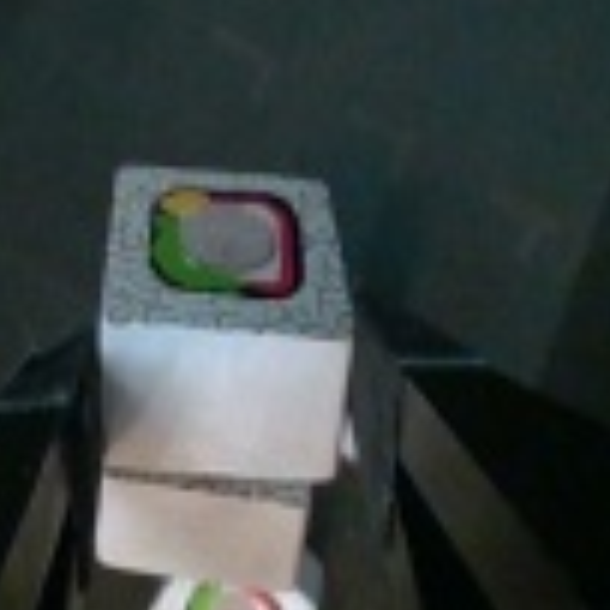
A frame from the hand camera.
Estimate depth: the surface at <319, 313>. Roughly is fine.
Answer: 5 inches
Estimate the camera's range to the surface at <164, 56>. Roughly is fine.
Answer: 11 inches
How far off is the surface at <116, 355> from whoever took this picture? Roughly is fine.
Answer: 5 inches
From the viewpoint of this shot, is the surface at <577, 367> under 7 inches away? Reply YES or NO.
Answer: NO
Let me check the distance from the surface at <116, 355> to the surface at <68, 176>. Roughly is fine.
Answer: 6 inches
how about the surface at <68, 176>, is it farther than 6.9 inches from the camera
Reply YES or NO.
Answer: YES
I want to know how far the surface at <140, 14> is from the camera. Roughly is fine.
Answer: 11 inches
